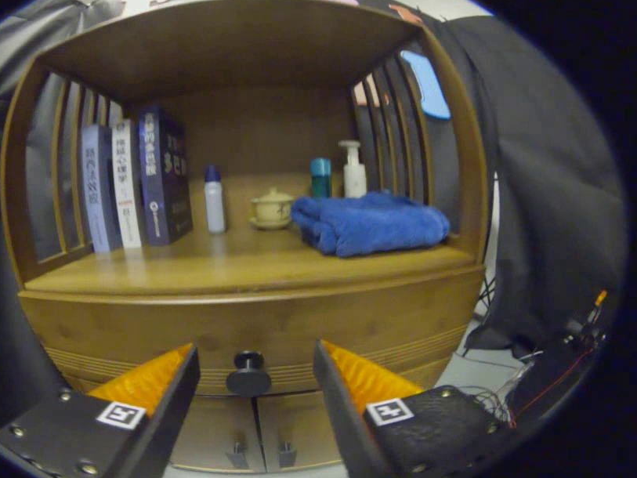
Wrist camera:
How far do you reckon the teal container at column 320, row 177 is from the blue cap at column 212, row 174?
=> Approx. 20.1cm.
Would you say the white pump bottle at column 353, row 170 or the countertop at column 237, row 268 is farther from the camera?
=> The white pump bottle.
Find the distance between the teal container at column 320, row 177 and the camera.
=> Approx. 47.7cm.
Depth of the small lidded cup at column 272, row 208 minus depth of the folded blue towel at column 369, row 223?
=> Approx. 16.1cm.
